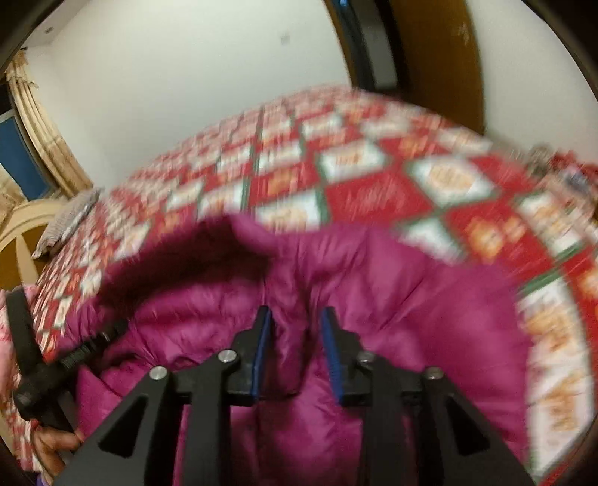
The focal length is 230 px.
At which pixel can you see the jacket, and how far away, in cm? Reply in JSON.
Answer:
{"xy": [411, 299], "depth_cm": 10.4}

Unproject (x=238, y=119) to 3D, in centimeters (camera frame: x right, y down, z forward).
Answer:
(-20.9, -52.7, 76.2)

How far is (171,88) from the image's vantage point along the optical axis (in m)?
1.326

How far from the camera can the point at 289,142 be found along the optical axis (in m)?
0.375

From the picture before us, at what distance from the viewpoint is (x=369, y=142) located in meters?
0.284

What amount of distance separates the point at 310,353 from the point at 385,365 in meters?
0.053

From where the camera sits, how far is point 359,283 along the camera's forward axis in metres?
0.118

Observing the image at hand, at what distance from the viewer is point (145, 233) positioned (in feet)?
1.107

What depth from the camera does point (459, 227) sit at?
149mm

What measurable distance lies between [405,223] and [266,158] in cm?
26.6

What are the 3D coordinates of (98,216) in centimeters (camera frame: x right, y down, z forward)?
(-84.0, -16.6, 71.5)

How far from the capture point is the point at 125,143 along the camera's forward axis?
149.9cm

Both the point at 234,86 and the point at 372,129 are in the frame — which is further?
the point at 234,86

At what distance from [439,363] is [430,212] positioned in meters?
0.136

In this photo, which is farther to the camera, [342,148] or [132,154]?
[132,154]

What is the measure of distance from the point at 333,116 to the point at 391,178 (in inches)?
11.11

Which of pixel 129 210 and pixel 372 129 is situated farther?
pixel 129 210

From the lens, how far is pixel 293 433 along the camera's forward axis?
3.31 inches
